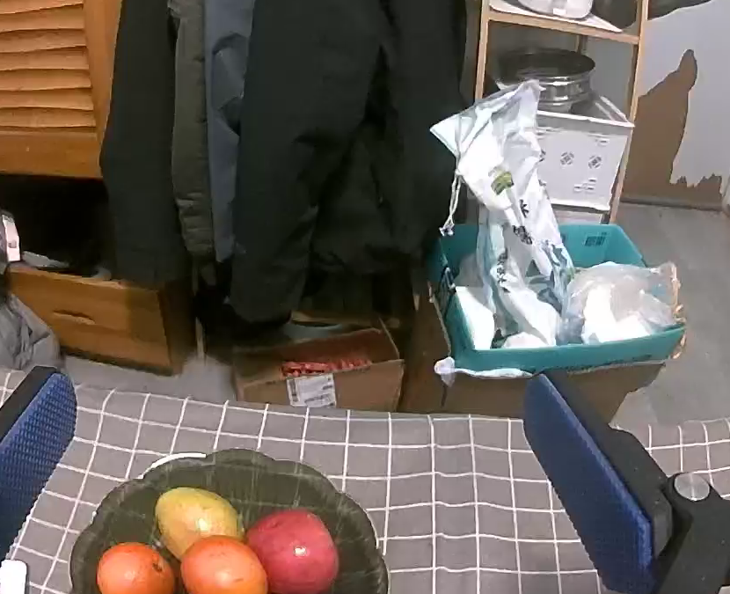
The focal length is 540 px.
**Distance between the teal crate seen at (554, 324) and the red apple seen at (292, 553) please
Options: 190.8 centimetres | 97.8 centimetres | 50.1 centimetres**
50.1 centimetres

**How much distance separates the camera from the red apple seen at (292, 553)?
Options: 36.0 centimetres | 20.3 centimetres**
36.0 centimetres

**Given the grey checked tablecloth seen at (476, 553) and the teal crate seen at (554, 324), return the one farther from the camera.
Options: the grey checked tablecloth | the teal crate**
the teal crate

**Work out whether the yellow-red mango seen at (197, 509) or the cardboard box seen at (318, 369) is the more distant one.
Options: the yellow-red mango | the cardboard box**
the cardboard box

